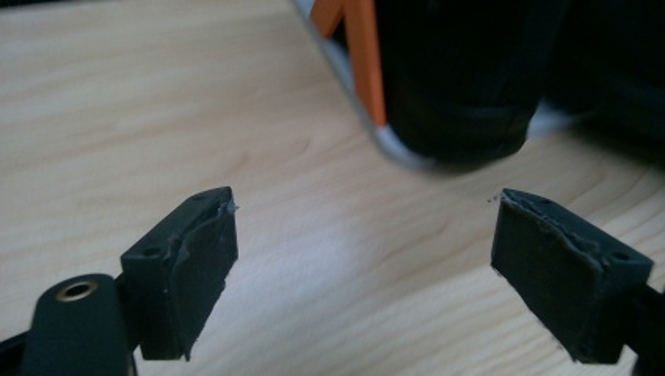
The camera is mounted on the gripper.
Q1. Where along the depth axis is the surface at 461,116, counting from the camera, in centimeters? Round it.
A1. 22 cm.

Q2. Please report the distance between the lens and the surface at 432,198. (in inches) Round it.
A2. Around 10 in.

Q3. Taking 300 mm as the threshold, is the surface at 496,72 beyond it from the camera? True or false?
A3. false

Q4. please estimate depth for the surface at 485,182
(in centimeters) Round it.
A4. 26 cm or so.

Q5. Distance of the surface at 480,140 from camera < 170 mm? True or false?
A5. false

